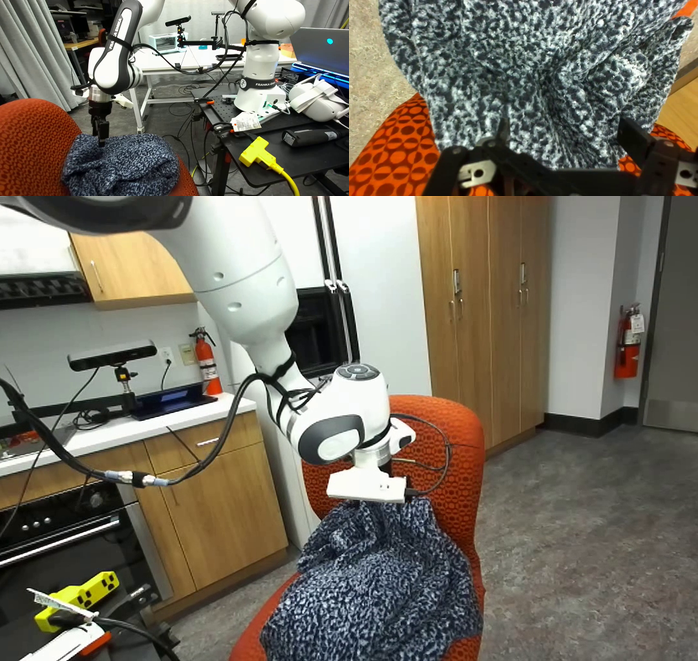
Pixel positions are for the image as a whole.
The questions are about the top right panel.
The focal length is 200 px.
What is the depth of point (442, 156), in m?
0.10
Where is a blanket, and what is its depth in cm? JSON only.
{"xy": [518, 54], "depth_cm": 25.1}
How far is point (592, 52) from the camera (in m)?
0.24
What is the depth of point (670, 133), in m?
0.33
